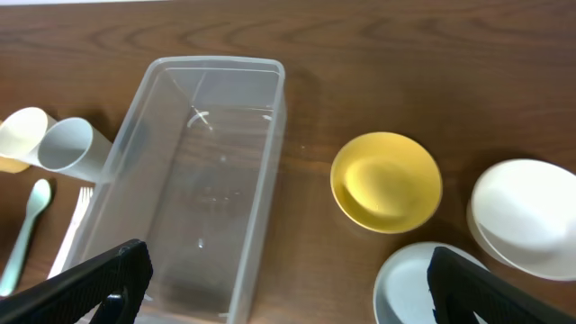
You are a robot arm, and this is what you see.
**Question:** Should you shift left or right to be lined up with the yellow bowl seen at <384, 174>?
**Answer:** right

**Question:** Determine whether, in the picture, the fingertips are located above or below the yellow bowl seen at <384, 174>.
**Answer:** below

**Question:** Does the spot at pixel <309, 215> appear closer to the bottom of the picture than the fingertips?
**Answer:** no

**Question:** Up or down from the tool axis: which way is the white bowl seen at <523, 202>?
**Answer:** down

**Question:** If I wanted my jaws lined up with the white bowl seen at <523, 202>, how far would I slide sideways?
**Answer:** 273 millimetres right

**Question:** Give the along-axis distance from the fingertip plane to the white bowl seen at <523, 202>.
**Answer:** around 214 millimetres

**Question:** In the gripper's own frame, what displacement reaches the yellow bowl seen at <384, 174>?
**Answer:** 125 millimetres right, 99 millimetres down, 262 millimetres forward

